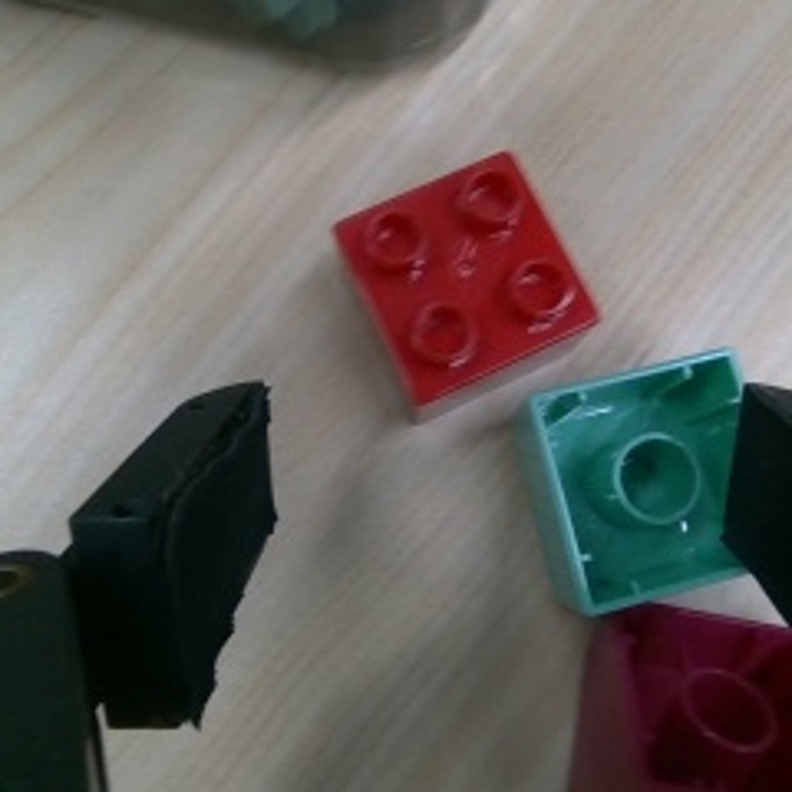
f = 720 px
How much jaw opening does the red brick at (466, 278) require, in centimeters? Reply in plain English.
Somewhere near 3.2 cm.
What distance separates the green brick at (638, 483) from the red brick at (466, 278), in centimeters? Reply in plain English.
About 4.0 cm, straight-line.
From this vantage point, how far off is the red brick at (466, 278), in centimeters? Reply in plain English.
Roughly 11.0 cm from the viewpoint.
